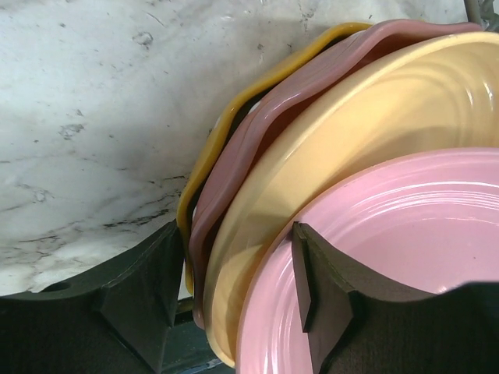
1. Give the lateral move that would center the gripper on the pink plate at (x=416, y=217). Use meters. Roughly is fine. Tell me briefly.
Something like 0.09 m right.
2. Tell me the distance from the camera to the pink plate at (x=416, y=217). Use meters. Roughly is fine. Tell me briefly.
Its depth is about 0.15 m.
